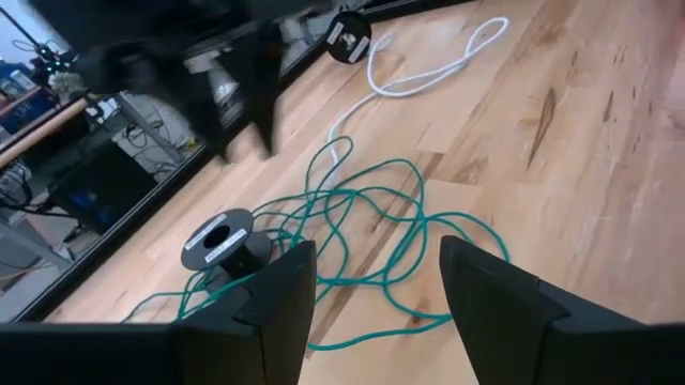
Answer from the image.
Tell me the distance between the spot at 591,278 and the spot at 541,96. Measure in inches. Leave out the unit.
7.0
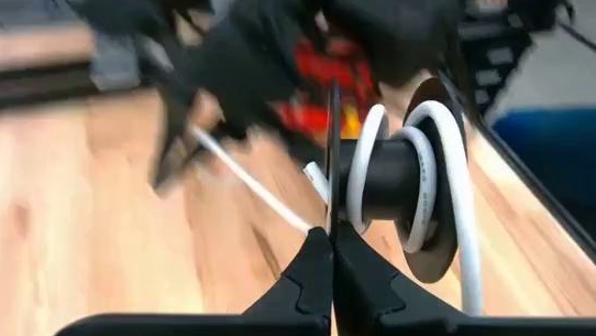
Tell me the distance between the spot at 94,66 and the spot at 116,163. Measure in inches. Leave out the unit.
6.0
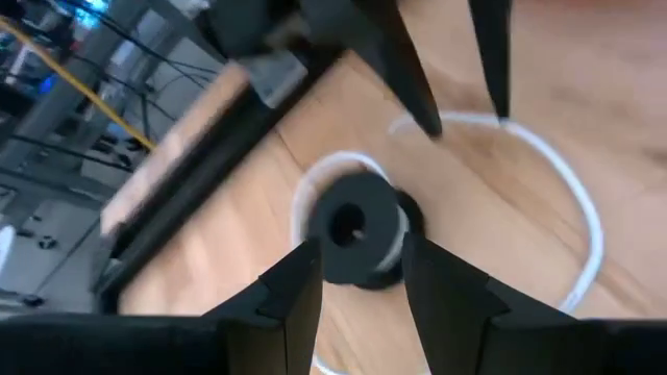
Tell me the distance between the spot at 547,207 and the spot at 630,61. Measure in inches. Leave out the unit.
3.5
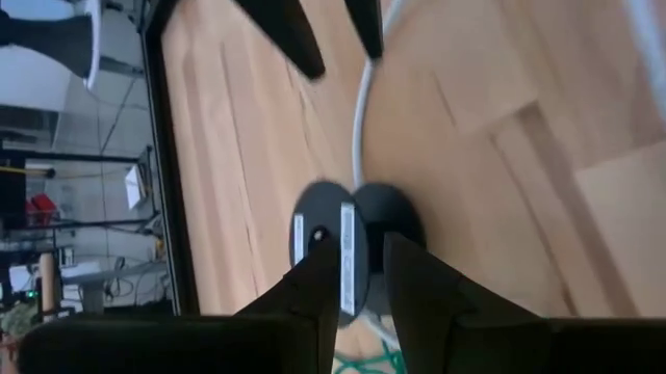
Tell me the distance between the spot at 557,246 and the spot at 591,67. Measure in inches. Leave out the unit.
2.6
